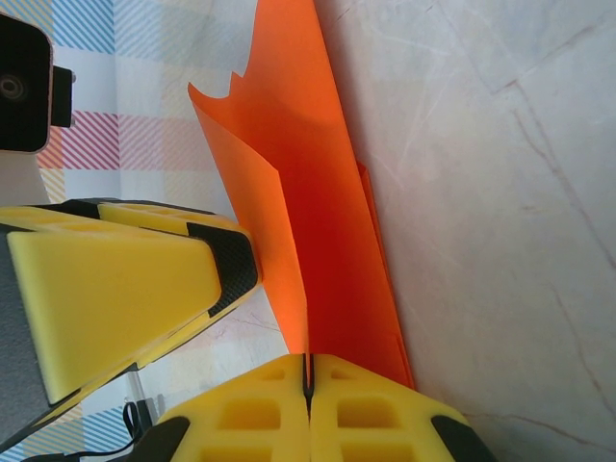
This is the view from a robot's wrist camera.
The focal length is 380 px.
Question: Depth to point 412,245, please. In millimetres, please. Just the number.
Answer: 78

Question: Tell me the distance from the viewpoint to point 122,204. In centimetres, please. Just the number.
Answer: 13.4

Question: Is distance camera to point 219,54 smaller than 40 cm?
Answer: yes

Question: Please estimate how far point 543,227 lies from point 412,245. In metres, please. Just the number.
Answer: 0.026

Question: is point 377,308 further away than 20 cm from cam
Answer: no

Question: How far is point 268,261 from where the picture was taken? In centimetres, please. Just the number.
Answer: 11.8

